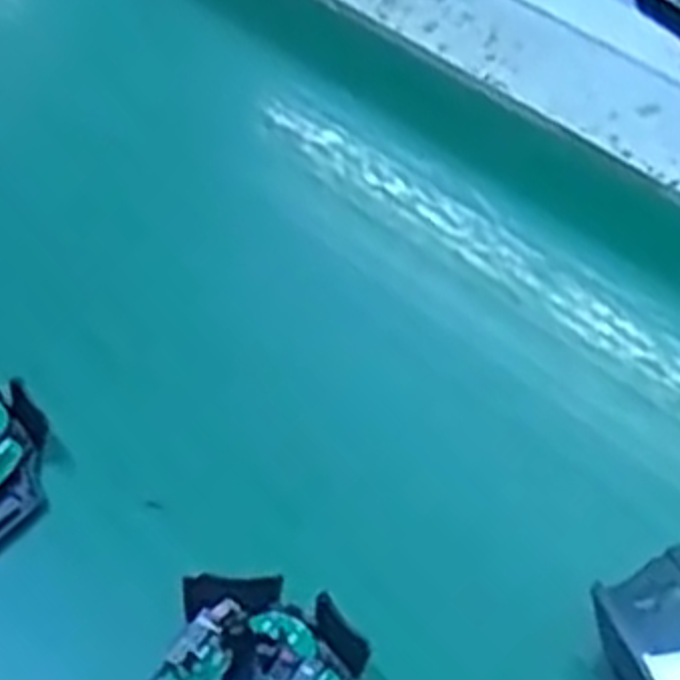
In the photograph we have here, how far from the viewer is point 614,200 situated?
541 millimetres

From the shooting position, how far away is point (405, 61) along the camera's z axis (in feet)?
1.991

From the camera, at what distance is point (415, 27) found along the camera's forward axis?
24.53 inches

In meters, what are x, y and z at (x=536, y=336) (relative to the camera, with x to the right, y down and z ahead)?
(0.065, 0.000, 0.496)

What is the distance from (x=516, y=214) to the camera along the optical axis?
53.8 cm

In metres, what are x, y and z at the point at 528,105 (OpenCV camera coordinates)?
(0.071, -0.088, 0.575)

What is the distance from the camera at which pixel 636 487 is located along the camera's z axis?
0.448 m

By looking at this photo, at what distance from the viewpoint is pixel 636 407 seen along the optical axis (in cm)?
47.2

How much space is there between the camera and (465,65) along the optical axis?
1.979 feet

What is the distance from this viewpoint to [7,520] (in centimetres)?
44.9

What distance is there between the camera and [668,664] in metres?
0.363

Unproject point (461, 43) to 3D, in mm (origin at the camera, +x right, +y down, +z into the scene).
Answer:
(49, -118, 612)
